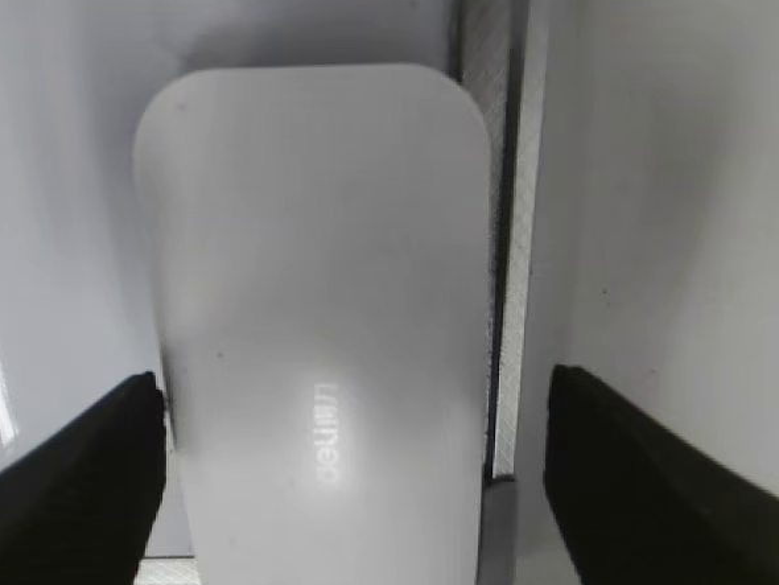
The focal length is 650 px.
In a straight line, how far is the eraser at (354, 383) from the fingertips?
0.006 metres

